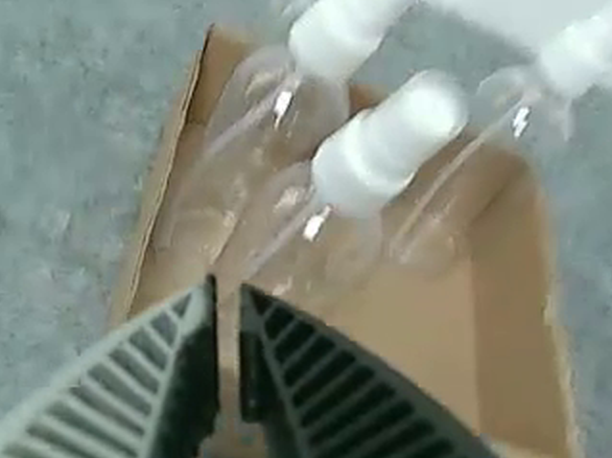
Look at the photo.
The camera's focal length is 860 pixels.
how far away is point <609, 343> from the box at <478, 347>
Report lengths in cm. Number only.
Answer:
9.5
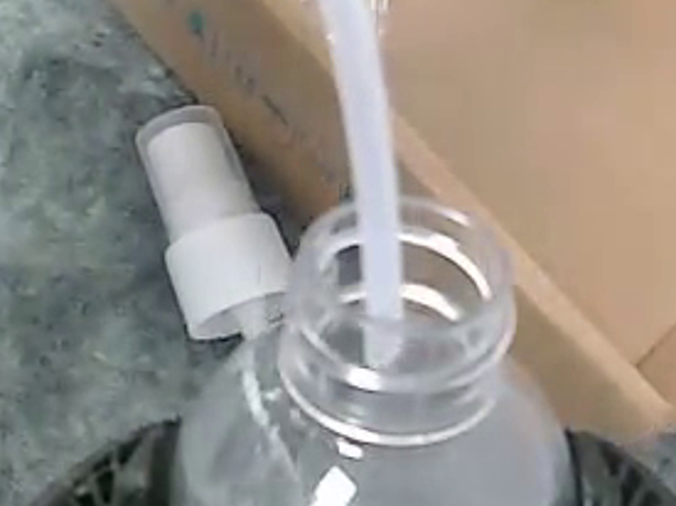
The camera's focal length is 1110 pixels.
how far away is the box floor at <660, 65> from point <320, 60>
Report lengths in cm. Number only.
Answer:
11.5
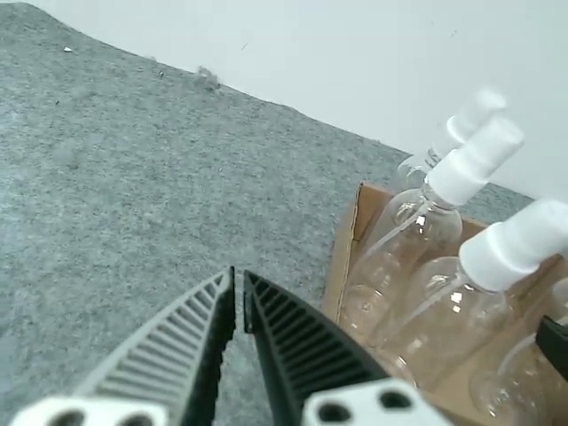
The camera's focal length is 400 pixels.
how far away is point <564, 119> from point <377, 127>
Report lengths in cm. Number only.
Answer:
20.4
